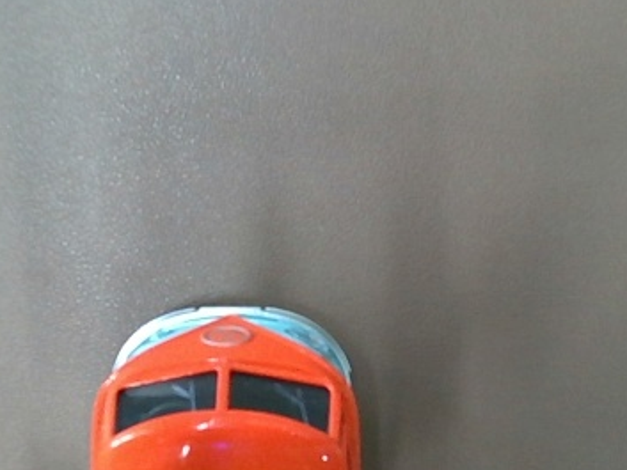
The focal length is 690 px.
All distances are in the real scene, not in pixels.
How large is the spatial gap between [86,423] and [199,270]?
0.146 ft

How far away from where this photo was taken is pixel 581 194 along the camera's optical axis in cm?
15.9

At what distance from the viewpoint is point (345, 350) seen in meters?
0.157

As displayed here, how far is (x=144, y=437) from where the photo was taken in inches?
3.89

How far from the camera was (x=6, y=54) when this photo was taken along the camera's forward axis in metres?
0.152

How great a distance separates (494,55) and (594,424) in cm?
8.7

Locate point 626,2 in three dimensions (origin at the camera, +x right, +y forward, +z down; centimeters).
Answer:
(6.8, 16.0, -5.1)

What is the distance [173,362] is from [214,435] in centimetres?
1.6

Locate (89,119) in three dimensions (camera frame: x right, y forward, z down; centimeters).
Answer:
(-5.0, 15.3, -2.5)

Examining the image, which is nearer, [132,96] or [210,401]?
[210,401]

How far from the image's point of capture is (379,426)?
158mm

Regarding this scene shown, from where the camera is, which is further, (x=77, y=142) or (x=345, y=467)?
(x=77, y=142)

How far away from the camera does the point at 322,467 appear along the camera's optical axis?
0.335 feet

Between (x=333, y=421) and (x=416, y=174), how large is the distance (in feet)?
0.225

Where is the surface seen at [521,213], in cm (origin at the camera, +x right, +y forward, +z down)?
(4.7, 15.9, -0.4)

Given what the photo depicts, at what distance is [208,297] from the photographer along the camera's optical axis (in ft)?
0.508

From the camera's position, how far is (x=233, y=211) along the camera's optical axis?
0.509ft

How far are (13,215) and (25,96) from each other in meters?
0.026

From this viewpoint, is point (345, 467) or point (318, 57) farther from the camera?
point (318, 57)

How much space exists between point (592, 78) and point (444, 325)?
6.4 cm

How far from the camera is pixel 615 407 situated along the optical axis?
16.0 cm
